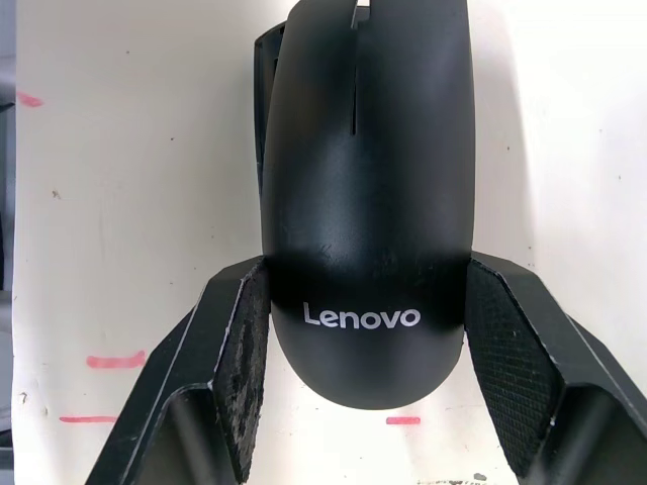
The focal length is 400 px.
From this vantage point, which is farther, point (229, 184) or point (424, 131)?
point (229, 184)

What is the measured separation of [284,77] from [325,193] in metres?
0.031

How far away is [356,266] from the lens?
0.268 feet

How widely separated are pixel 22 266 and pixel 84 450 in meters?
0.068

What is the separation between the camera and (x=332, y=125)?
8.5 cm

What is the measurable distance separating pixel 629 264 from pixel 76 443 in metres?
0.199

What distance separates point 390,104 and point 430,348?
0.174 ft

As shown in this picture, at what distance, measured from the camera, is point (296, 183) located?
0.088 meters

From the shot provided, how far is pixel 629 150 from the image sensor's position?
129 millimetres

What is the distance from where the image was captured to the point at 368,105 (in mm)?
83

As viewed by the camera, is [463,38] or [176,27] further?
[176,27]

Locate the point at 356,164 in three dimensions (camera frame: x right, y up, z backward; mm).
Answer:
(7, 16, -83)

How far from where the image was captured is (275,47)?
0.106 m

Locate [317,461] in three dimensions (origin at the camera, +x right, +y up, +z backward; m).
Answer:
(-0.001, -0.076, -0.134)

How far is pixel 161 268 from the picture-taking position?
0.446 ft

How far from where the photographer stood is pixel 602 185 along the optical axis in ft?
0.425

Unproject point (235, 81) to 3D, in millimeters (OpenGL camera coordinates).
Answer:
(-30, 54, -135)

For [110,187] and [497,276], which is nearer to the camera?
[497,276]

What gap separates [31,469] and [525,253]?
185mm

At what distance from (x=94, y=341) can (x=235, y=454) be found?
0.098 metres

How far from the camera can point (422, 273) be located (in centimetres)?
8.2
